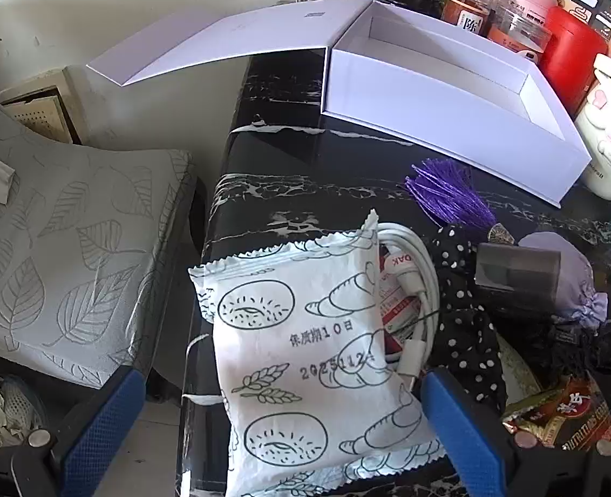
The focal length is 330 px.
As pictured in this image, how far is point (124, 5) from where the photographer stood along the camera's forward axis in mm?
426

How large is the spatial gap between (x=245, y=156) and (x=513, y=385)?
21.6 cm

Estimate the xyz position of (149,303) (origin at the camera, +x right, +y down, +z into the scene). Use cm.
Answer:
(-24.0, 8.4, 46.7)

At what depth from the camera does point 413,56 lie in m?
0.354

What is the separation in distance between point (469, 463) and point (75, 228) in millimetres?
640

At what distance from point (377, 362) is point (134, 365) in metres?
0.437

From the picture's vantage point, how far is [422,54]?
36.4 cm

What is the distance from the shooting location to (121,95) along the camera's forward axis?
0.595 m

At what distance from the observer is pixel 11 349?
36.8 cm

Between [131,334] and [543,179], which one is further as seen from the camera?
[131,334]

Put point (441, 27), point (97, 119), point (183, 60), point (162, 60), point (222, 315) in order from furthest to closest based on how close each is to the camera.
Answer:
point (97, 119) → point (441, 27) → point (162, 60) → point (183, 60) → point (222, 315)

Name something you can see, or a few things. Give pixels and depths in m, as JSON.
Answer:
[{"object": "white bread packet", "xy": [310, 357], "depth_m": 0.105}, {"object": "purple tassel", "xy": [448, 192], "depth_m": 0.208}, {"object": "grey chair", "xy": [35, 242], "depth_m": 0.457}]

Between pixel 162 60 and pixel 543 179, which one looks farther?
pixel 162 60

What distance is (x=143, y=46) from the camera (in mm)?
310

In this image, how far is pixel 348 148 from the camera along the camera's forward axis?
0.234 metres

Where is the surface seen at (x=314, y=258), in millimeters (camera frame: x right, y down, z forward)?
(3, 4, 126)

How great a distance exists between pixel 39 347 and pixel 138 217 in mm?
288

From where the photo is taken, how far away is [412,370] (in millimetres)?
127
